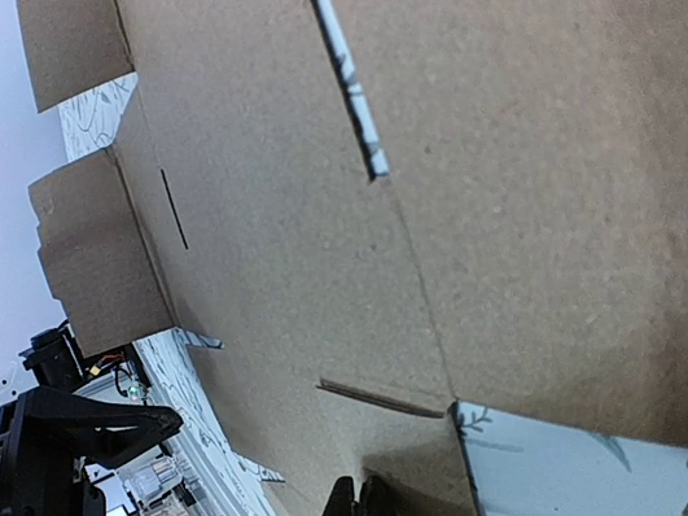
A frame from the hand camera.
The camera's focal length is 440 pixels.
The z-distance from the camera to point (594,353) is 1.6 in.
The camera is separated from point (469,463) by 2.4 in.
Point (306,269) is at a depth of 3.2 in.
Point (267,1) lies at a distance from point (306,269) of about 1.9 in.
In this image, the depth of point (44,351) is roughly 18.7 in.
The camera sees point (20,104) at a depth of 20.6 in.
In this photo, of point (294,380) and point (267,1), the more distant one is point (294,380).
